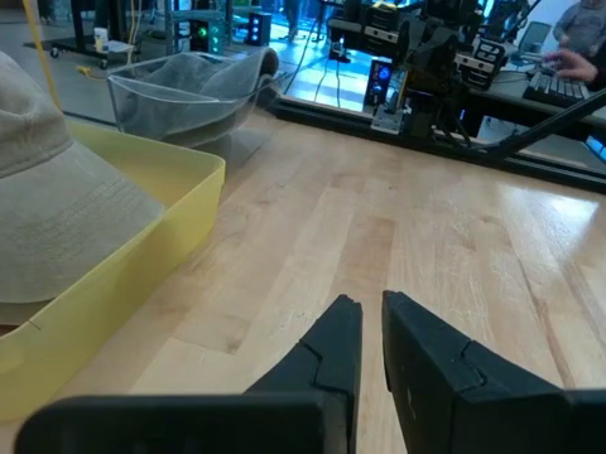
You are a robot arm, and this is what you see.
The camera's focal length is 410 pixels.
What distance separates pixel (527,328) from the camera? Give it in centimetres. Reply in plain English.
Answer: 33.4 centimeters or so.
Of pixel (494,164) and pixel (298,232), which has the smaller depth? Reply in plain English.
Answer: Pixel (298,232) sits closer.
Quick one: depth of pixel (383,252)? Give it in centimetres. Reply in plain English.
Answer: It's roughly 40.7 centimeters from the lens.
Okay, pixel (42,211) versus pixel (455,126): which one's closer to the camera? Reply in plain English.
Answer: It looks like pixel (42,211) is nearer.
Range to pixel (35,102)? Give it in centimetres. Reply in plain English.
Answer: 25.3 centimeters.
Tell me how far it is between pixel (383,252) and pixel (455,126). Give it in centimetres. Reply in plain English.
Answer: Estimated: 44.3 centimeters.
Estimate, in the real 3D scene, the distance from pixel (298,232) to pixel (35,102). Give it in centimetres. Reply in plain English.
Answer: Roughly 24.1 centimeters in a straight line.
